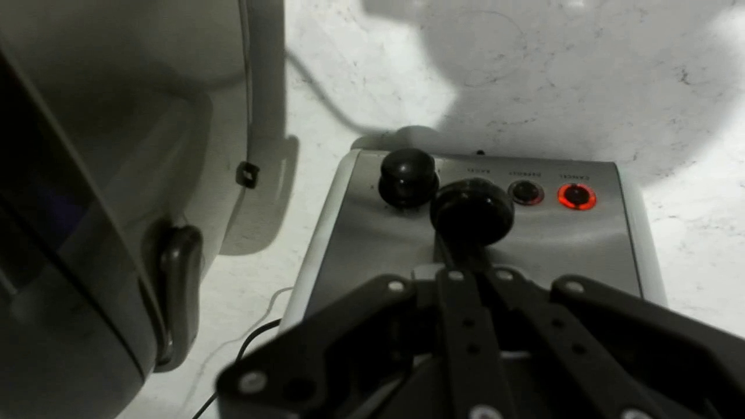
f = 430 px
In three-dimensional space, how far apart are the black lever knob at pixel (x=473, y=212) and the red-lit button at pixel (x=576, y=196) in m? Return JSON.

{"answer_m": 0.06}

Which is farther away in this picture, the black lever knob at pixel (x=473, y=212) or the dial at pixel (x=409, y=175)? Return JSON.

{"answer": "dial"}

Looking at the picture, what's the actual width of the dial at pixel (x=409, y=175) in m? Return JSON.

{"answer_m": 0.03}

